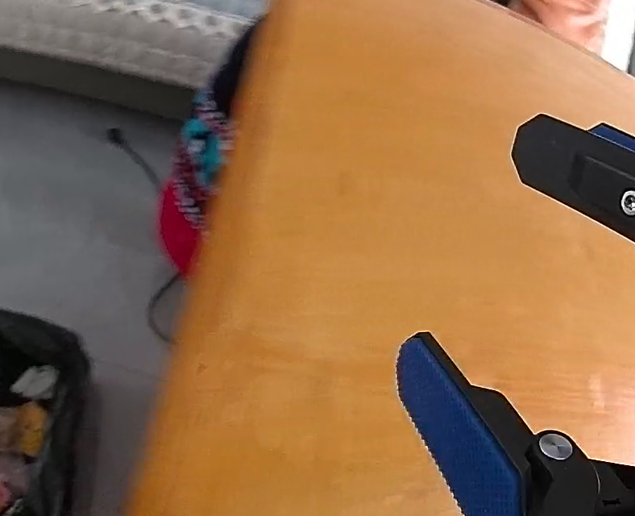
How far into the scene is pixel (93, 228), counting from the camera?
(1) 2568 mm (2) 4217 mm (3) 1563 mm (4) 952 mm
4

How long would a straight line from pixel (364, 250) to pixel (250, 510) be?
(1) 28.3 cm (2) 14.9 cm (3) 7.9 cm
2

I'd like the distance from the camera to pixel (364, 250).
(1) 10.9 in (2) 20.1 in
1

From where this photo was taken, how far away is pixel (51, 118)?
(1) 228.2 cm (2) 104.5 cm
2

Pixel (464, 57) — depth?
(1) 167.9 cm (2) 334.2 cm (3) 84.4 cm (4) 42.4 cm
4

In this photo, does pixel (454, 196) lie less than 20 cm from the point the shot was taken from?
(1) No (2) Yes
1

